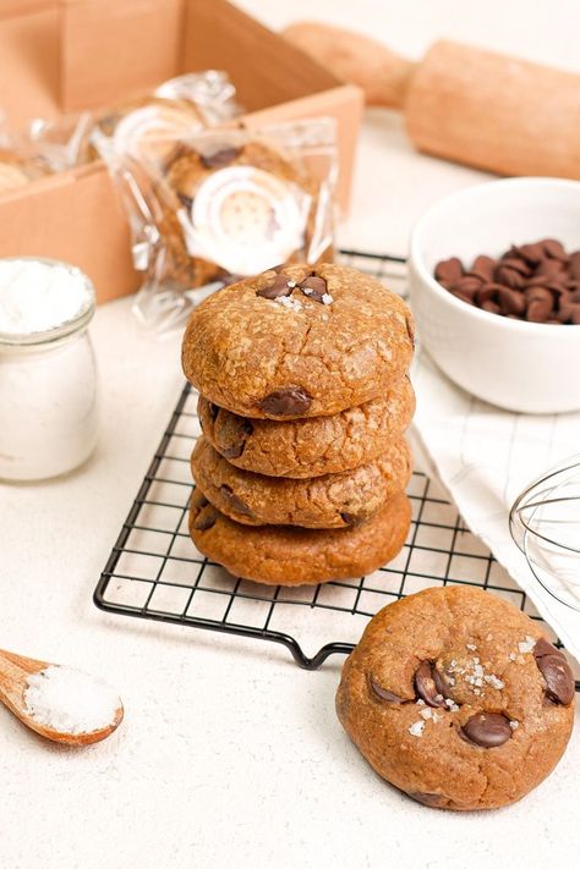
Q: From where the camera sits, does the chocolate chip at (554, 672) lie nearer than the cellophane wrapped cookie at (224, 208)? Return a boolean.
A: True
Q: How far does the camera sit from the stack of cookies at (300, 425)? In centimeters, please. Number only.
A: 66.7
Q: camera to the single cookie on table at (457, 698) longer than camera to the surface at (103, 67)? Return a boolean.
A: False
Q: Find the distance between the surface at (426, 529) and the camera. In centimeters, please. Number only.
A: 75.9
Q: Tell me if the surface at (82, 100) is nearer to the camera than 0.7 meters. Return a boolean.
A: False
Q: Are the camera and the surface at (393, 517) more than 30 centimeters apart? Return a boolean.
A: True
